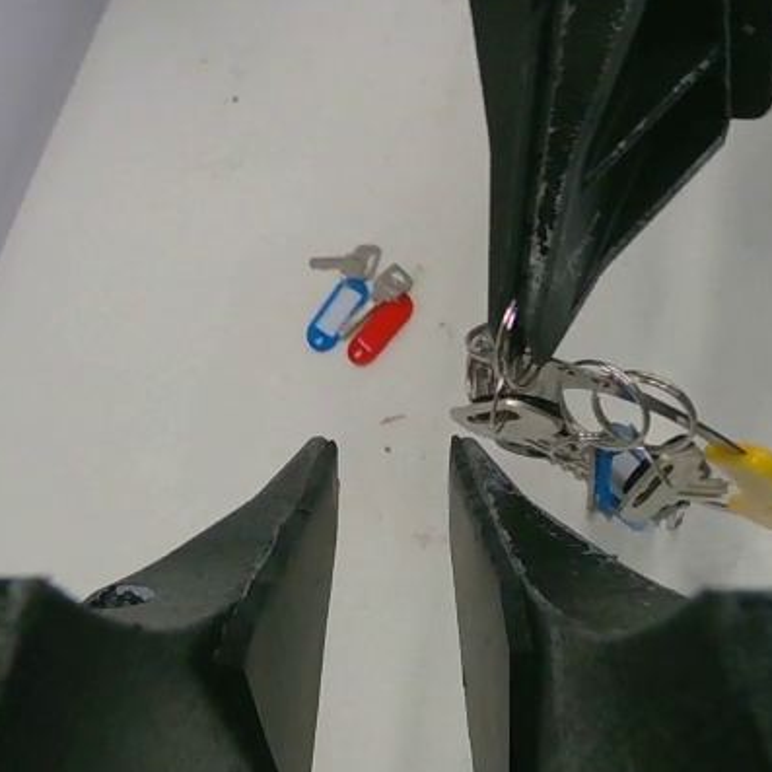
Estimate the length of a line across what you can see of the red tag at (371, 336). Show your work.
Actual span ≈ 4.8 cm
Edges: (351, 361), (406, 296)
Span in the image = √((406 − 351)² + (361 − 296)²) = 85 px
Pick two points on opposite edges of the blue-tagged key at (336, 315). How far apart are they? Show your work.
Actual span ≈ 4.9 cm
Edges: (313, 348), (361, 280)
Span in the image = √((361 − 313)² + (348 − 280)²) = 83 px
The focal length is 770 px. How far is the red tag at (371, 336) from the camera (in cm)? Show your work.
Distance from the camera = focal length × actual span ÷ span in the image = 770 × 4.8 ÷ 85 = 43.5 cm
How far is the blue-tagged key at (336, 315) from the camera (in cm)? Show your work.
Distance from the camera = focal length × actual span ÷ span in the image = 770 × 4.9 ÷ 83 = 45.5 cm
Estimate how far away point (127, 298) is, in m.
0.569
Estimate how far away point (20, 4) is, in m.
0.754
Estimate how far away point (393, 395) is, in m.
0.407
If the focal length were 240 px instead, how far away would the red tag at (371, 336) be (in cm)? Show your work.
Distance from the camera = focal length × actual span ÷ span in the image = 240 × 4.8 ÷ 85 = 13.6 cm
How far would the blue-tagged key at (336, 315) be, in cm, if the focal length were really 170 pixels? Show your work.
Distance from the camera = focal length × actual span ÷ span in the image = 170 × 4.9 ÷ 83 = 10.0 cm
